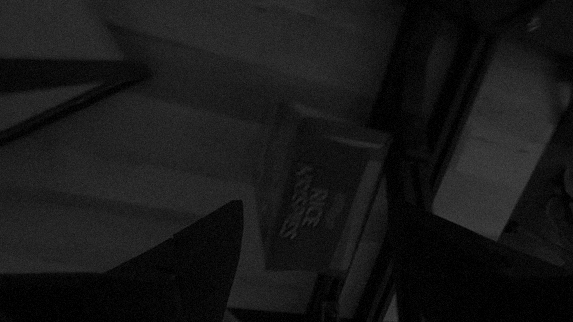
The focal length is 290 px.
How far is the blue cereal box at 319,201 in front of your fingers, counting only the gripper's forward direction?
0.5 inches
